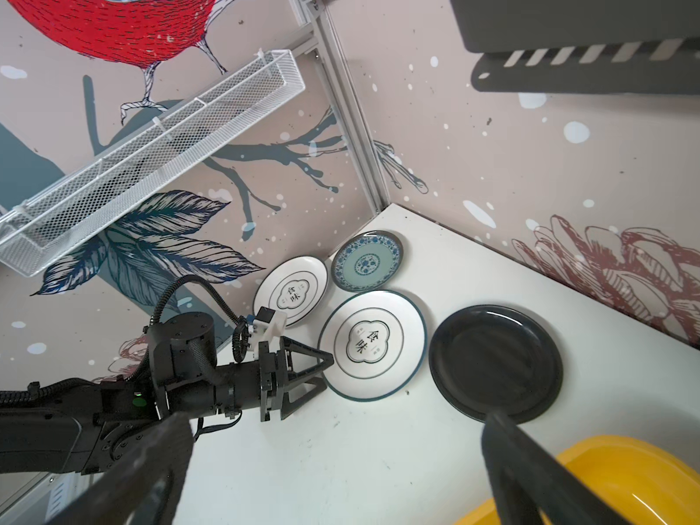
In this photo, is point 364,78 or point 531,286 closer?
point 531,286

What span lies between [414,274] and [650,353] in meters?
0.304

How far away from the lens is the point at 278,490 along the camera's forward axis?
395 mm

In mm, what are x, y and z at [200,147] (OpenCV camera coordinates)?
(-228, -163, 435)

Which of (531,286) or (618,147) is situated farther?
(531,286)

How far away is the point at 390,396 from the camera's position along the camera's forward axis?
420 mm

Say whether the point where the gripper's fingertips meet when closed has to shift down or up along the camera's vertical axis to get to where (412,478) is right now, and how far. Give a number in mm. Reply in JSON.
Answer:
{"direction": "down", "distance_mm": 187}

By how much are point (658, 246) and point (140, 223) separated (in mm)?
716

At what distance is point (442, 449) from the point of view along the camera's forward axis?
359 millimetres

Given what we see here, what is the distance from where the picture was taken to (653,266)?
0.341 meters

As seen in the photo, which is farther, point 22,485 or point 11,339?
point 22,485

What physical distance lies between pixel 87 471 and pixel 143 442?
31.5cm

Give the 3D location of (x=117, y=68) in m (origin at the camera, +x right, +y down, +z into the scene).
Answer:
(-0.335, -0.261, 0.404)

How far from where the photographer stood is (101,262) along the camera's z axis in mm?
489

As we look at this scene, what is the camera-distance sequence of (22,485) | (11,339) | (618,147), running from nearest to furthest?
(618,147)
(11,339)
(22,485)

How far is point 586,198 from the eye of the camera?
0.355 metres

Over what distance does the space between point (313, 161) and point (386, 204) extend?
215 millimetres

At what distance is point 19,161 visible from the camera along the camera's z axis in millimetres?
388

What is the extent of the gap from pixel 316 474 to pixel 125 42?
61.6 cm

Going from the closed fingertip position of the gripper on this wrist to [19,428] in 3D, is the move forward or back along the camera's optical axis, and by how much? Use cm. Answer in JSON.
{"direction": "forward", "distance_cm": 13.9}

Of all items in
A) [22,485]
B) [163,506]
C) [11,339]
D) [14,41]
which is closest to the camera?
[163,506]

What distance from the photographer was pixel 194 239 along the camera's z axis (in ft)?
1.831

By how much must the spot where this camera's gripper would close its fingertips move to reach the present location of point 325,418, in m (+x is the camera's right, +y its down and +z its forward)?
(-0.033, 0.165, 0.338)

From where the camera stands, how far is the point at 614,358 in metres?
0.356

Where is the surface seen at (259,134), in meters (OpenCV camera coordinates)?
(-0.172, -0.224, 0.544)

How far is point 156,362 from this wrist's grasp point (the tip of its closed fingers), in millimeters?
298

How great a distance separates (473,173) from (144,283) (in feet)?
2.003
